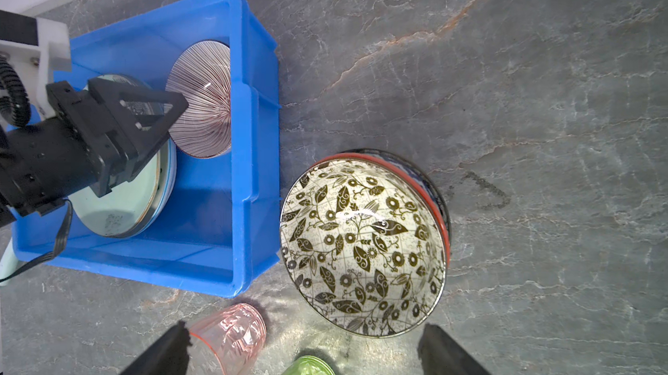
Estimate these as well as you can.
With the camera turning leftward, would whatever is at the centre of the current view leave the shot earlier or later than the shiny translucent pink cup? Earlier
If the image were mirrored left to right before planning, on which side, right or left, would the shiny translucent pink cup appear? Right
